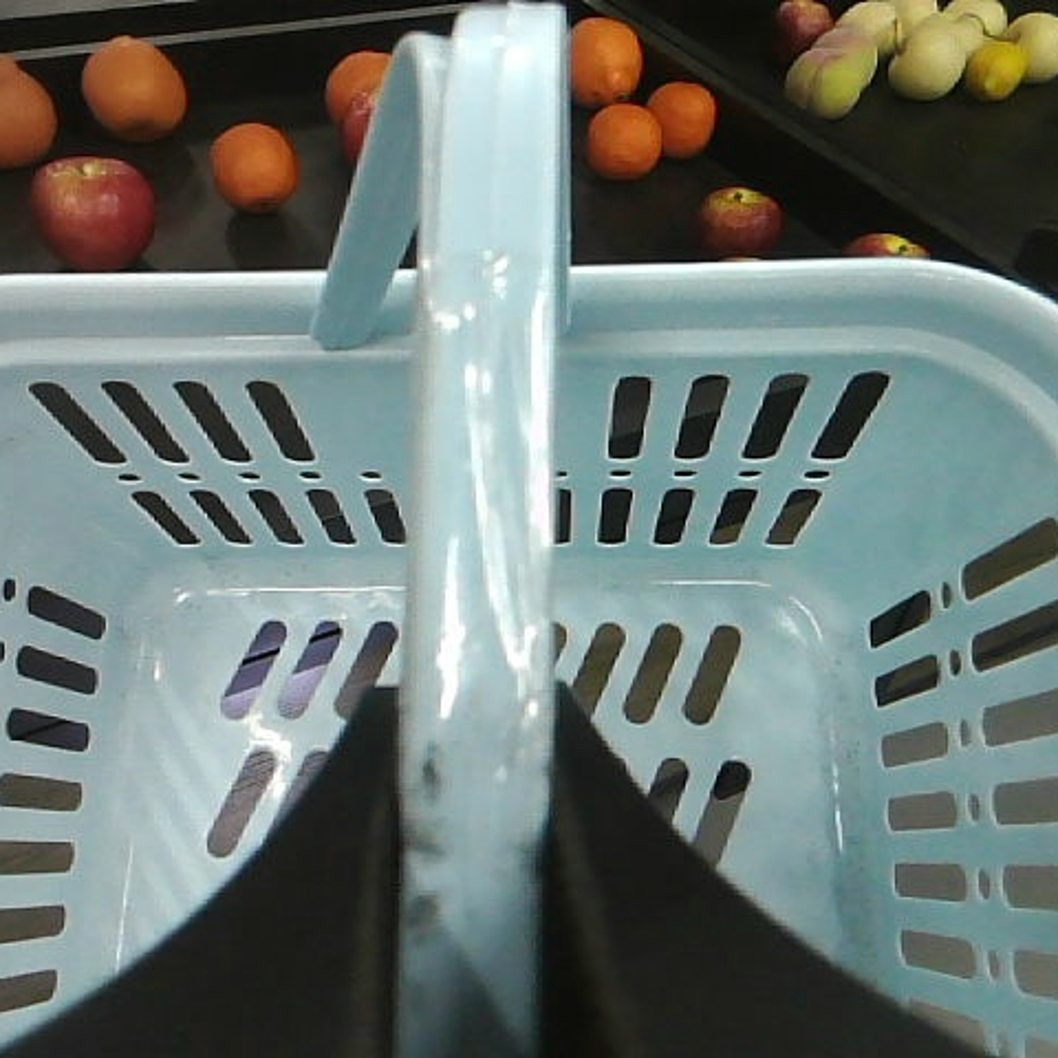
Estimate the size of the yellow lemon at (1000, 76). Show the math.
Real span ≈ 6.2 cm
Edge pixels: (975, 51), (1014, 90)
Span in the image = √((1014 − 975)² + (90 − 51)²) = 55 px
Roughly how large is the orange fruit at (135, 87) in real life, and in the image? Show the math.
Real span ≈ 8.5 cm
Edge pixels: (100, 122), (166, 57)
Span in the image = √((166 − 100)² + (122 − 57)²) = 93 px
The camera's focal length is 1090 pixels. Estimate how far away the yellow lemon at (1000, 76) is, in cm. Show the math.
Depth = focal length × real span ÷ span in the image = 1090 × 6.2 ÷ 55 = 122.9 cm
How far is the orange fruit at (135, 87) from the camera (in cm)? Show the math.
Depth = focal length × real span ÷ span in the image = 1090 × 8.5 ÷ 93 = 99.6 cm
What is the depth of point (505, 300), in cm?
9.8
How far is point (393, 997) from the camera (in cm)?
9.0
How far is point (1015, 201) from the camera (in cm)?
108.3
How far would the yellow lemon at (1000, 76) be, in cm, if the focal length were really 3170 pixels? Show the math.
Depth = focal length × real span ÷ span in the image = 3170 × 6.2 ÷ 55 = 357.3 cm
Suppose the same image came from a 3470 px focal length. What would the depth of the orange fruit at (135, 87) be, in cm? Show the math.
Depth = focal length × real span ÷ span in the image = 3470 × 8.5 ÷ 93 = 317.2 cm
